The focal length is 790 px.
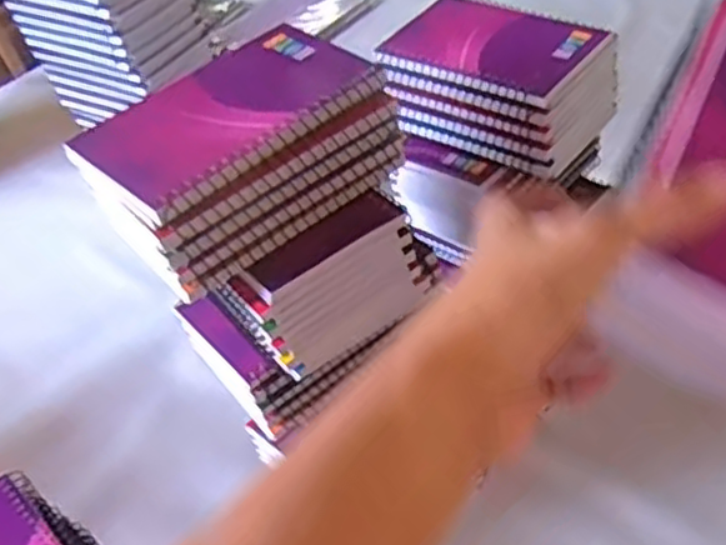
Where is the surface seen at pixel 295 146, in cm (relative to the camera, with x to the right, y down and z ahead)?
(-2.9, -5.6, 36.5)

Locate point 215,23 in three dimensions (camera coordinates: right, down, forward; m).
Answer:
(-0.198, -0.343, 1.148)

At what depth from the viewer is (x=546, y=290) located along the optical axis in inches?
8.85

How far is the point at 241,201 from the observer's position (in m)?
0.36

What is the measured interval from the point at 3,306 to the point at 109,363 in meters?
0.16

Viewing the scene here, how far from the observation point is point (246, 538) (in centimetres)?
19.2

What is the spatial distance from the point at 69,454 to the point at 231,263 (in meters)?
0.38

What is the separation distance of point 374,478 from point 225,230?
18.6 centimetres

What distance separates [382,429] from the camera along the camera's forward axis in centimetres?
20.8

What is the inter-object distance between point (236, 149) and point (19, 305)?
0.55m

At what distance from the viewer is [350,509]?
19.9 cm

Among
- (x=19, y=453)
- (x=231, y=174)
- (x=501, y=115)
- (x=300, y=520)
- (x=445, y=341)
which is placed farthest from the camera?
(x=19, y=453)

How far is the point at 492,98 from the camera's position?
0.47 meters

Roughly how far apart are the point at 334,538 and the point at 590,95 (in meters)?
0.38

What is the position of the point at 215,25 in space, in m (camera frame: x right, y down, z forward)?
(-0.198, -0.340, 1.150)

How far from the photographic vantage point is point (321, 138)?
0.37 meters

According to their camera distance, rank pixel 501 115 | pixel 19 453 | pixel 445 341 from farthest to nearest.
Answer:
pixel 19 453 → pixel 501 115 → pixel 445 341

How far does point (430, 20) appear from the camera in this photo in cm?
51.7

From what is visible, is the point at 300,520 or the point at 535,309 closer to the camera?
the point at 300,520

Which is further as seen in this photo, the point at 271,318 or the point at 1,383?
the point at 1,383

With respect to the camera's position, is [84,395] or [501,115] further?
[84,395]

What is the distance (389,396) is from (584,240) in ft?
0.25

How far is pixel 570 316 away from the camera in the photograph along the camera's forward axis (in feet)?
0.76
